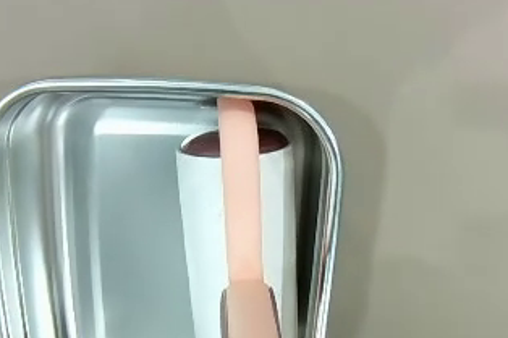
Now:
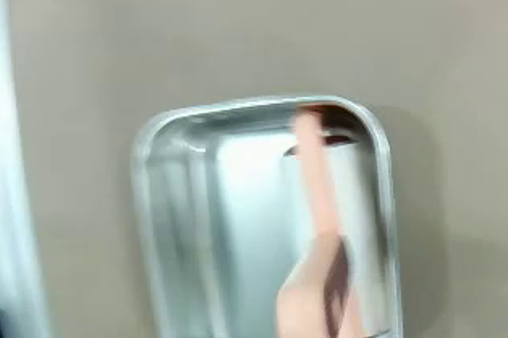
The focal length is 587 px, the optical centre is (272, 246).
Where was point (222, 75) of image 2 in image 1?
[109, 16]
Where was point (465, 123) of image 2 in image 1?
[428, 130]
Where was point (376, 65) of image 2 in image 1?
[328, 35]
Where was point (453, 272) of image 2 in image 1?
[378, 303]
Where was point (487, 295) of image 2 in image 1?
[413, 330]
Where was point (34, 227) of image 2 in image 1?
out of view
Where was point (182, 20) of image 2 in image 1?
out of view
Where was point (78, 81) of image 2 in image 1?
out of view
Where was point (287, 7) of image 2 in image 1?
out of view
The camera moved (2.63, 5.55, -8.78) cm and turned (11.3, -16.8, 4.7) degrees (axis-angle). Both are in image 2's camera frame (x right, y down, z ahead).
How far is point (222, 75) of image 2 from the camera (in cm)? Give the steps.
In image 1: (109, 16)
Lens distortion: too large to triangulate
Depth by eye ≈ 33.3 cm
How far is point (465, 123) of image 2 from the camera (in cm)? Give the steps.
In image 1: (428, 130)
Lens distortion: too large to triangulate
Depth by eye ≈ 30.6 cm
